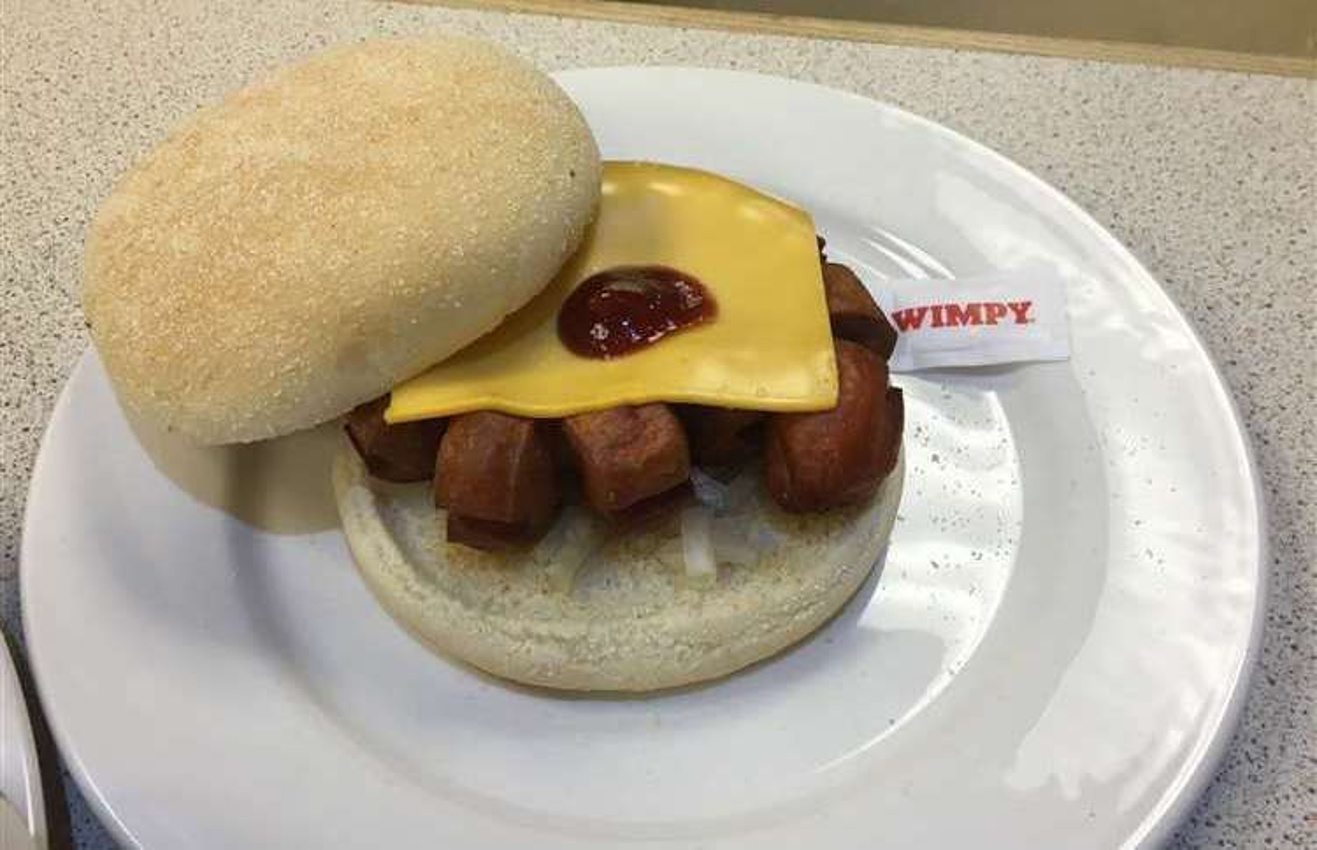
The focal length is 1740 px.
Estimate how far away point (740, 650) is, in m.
0.341
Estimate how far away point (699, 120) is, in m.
0.436
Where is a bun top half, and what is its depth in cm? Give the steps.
Pixel: (332, 234)
Edge pixels: (100, 353), (578, 111)
Span in the image = √((578 − 100)² + (353 − 111)²) = 536 px
Real span ≈ 10.2 cm
Distance from the camera = focal length × real span / span in the image = 1740 × 10.2 / 536 = 33.1 cm
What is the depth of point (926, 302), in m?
0.399
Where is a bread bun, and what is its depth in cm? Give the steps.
Pixel: (613, 589)
Edge pixels: (366, 578), (856, 589)
Span in the image = √((856 − 366)² + (589 − 578)²) = 490 px
Real span ≈ 9.7 cm
Distance from the camera = focal length × real span / span in the image = 1740 × 9.7 / 490 = 34.4 cm
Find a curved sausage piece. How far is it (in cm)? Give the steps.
Pixel: (838, 439)
Edge pixels: (785, 508), (885, 364)
Span in the image = √((885 − 785)² + (508 − 364)²) = 175 px
Real span ≈ 3.4 cm
Distance from the camera = focal length × real span / span in the image = 1740 × 3.4 / 175 = 33.8 cm
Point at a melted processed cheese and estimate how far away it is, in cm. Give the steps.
Pixel: (683, 362)
Edge pixels: (392, 397), (817, 264)
Span in the image = √((817 − 392)² + (397 − 264)²) = 445 px
Real span ≈ 8.9 cm
Distance from the camera = focal length × real span / span in the image = 1740 × 8.9 / 445 = 34.8 cm
